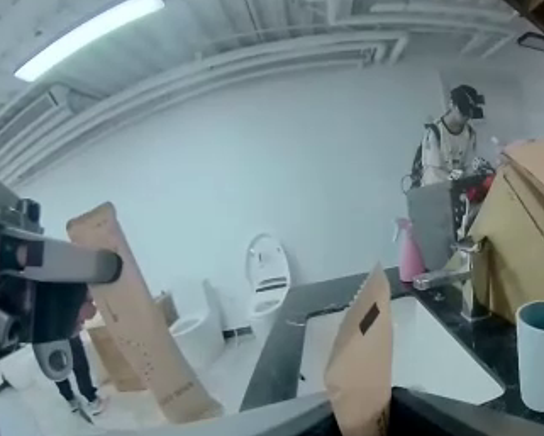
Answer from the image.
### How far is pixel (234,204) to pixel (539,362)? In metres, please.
Approx. 2.59 meters

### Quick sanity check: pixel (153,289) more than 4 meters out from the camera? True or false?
False

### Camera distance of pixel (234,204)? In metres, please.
Approx. 2.63 meters

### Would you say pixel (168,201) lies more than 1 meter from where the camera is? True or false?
True

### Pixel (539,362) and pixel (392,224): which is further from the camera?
Pixel (392,224)

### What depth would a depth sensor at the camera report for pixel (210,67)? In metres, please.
Approx. 2.28 meters

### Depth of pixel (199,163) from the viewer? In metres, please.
Approx. 2.70 meters

